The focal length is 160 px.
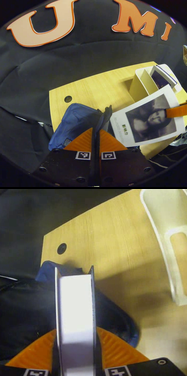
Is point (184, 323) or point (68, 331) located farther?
point (184, 323)

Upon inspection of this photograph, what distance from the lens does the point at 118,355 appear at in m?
0.100

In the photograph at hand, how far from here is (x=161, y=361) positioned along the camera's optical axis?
79 mm

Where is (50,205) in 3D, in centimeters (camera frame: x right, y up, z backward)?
(-15.5, 33.1, -49.2)

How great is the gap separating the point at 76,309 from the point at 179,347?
355 mm

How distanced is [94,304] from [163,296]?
0.307 metres

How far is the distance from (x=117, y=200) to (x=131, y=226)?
0.534 feet

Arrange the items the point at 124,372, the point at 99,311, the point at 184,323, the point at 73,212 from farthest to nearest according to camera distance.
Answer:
the point at 73,212 → the point at 99,311 → the point at 184,323 → the point at 124,372

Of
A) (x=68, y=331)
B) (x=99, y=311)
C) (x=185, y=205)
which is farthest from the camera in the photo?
(x=99, y=311)

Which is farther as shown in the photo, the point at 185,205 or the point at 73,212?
the point at 73,212

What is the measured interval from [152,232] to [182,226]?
3.98 inches

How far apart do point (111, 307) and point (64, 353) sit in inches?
12.07

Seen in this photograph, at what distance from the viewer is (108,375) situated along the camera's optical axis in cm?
7.2

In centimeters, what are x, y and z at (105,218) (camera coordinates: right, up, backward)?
(5.2, 27.5, -53.7)

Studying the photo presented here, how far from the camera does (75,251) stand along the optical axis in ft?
1.951

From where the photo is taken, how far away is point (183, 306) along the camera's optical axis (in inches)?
13.53

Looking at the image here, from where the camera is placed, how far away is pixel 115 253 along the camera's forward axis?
48.9cm

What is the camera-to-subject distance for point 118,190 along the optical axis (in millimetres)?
465

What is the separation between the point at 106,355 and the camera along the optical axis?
0.101m

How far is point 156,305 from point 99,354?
32.9 centimetres

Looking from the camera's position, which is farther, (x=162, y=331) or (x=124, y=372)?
(x=162, y=331)

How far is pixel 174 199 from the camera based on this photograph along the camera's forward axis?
0.253 m

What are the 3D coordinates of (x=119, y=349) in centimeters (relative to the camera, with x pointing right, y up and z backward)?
(2.2, -6.0, -10.9)
